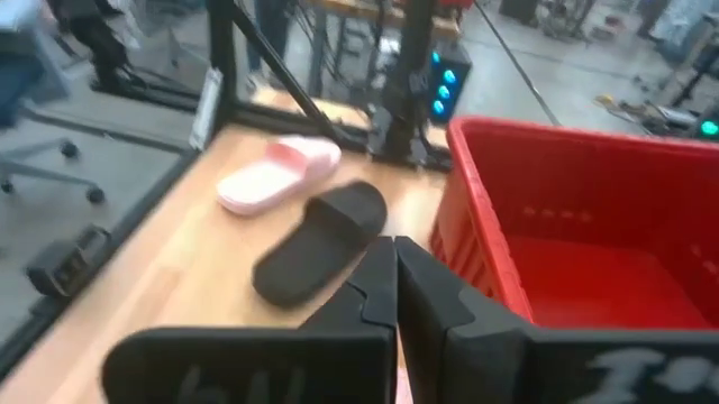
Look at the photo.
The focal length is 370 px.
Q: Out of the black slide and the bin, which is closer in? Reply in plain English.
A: The black slide, it seems.
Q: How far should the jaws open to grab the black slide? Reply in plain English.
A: Around 94 mm, I'd say.
